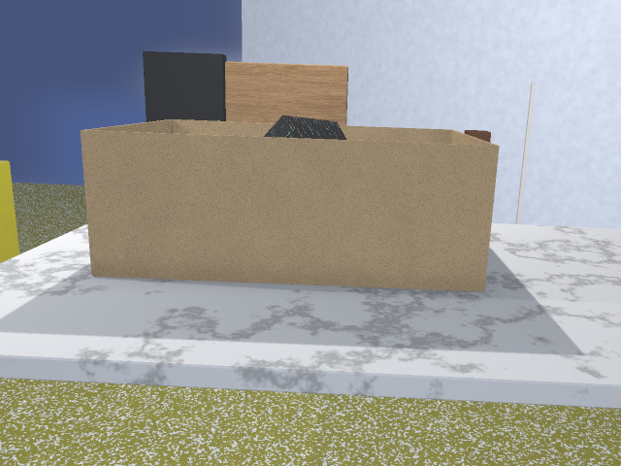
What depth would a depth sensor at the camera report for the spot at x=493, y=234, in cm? 119.8
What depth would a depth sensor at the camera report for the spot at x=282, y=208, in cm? 82.3
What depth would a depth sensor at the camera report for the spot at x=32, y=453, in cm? 160.2
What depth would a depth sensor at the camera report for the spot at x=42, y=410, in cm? 181.7
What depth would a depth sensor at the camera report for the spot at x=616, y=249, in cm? 108.9
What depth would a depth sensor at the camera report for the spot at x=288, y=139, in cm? 79.8
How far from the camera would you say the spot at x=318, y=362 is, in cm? 60.8
